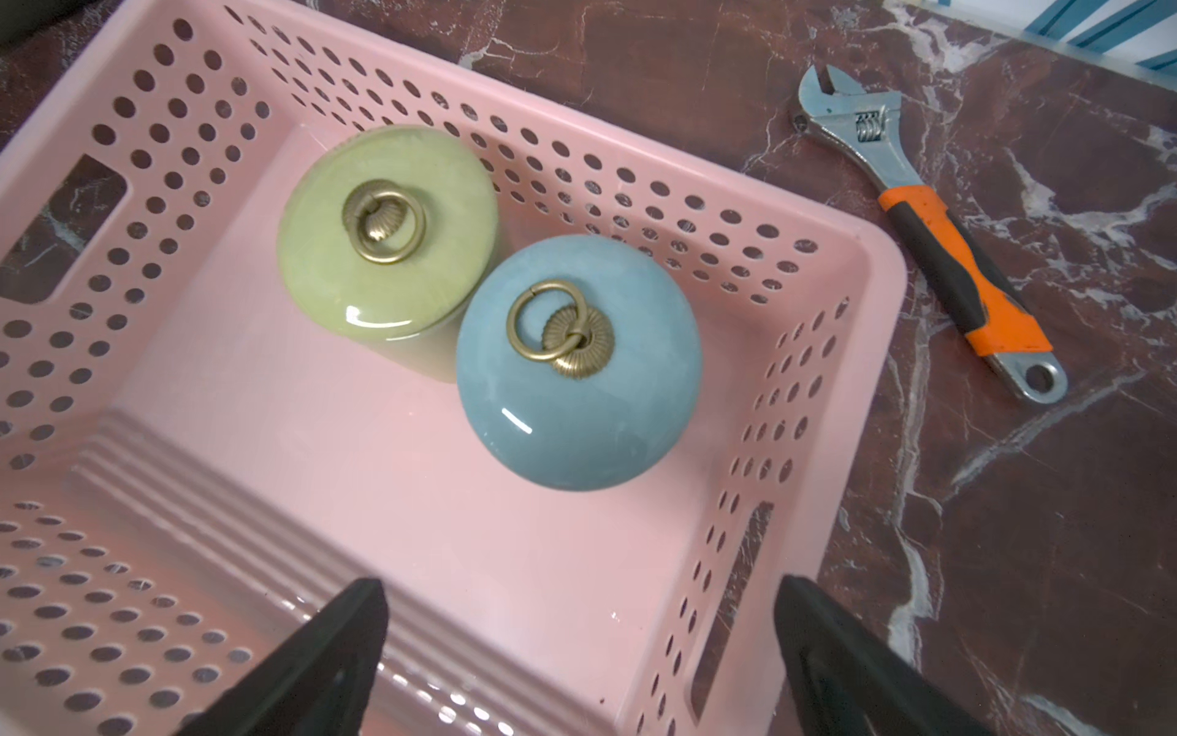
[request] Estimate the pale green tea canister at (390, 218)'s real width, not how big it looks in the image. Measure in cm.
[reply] Approximately 7.7 centimeters.
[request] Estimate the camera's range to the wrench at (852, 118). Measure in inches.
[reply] It's roughly 9.2 inches from the lens.
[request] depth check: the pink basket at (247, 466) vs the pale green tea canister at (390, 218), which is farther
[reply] The pink basket, I'd say.
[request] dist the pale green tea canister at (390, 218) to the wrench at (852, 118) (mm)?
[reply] My estimate is 251 millimeters.
